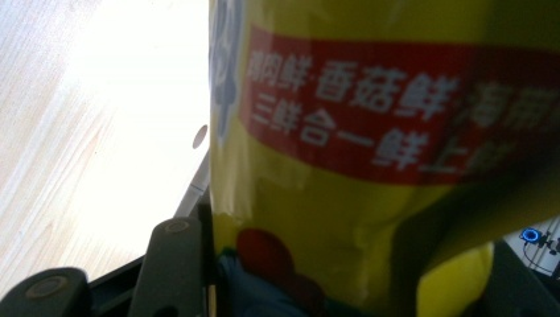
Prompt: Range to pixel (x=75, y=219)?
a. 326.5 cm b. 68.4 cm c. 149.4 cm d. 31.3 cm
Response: d. 31.3 cm

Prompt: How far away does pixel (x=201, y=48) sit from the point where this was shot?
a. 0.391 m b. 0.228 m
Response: a. 0.391 m

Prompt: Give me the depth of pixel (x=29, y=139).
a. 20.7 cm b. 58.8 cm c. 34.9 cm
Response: a. 20.7 cm

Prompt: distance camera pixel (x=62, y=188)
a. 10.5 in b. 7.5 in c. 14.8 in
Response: a. 10.5 in

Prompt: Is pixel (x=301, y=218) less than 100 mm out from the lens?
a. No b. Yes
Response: b. Yes

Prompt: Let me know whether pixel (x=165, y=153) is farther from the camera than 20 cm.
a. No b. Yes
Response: b. Yes

